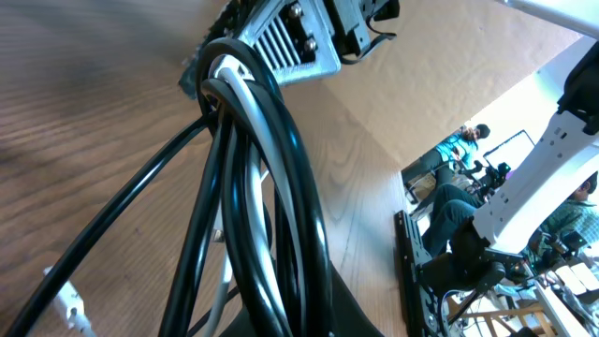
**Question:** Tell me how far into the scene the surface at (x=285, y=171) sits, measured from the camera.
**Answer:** Roughly 0.069 meters.

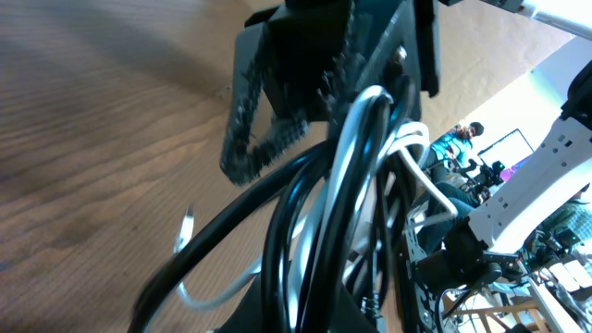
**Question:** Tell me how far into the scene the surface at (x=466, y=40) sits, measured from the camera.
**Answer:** Roughly 0.836 meters.

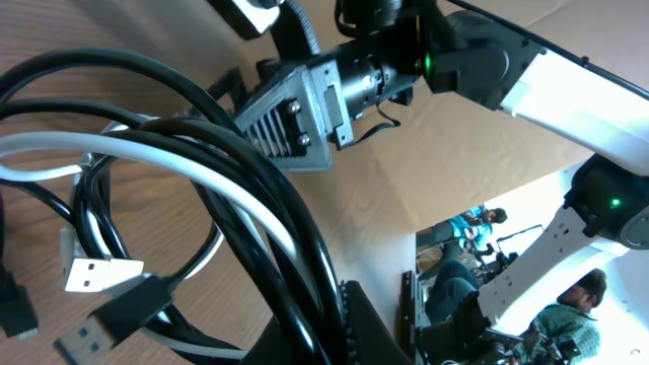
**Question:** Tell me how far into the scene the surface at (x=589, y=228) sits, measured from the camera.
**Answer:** Roughly 0.349 meters.

